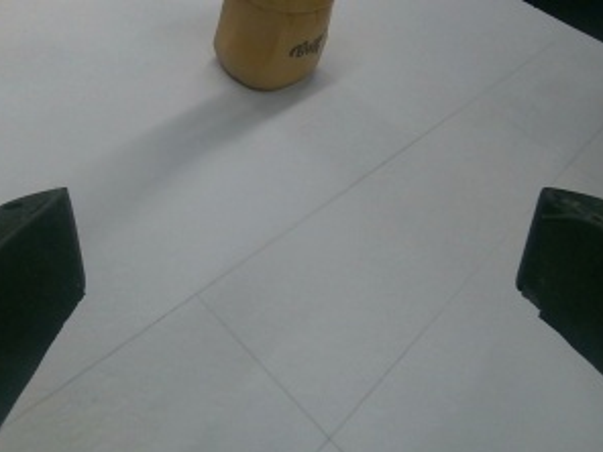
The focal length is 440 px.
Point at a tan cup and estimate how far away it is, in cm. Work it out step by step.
Location: (271, 33)
Endpoints: (214, 44), (322, 44)
Span in the image = 322 − 214 = 108 px
Real span ≈ 7.9 cm
Depth = focal length × real span / span in the image = 440 × 7.9 / 108 = 32.2 cm
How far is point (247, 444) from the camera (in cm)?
18.7
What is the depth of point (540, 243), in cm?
7.8
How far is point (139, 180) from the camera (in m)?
0.261
